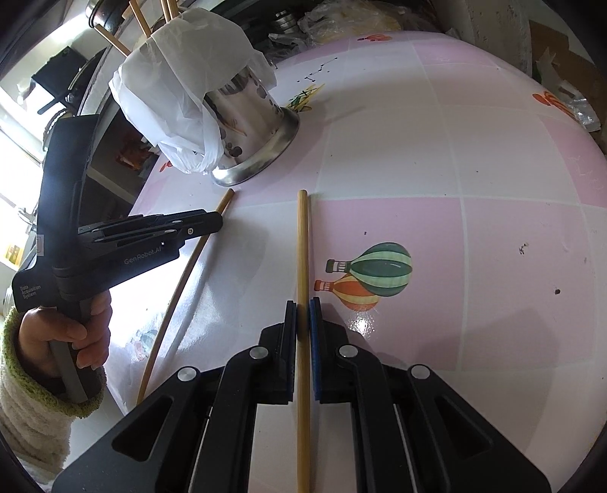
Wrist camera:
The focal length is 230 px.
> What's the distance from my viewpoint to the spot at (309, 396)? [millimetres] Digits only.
105
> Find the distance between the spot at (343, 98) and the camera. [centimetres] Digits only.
20.3
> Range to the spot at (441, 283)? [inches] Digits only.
4.0
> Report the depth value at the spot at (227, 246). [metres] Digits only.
0.188
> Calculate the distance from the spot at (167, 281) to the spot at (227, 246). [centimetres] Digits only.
9.0
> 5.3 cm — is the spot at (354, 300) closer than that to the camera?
no
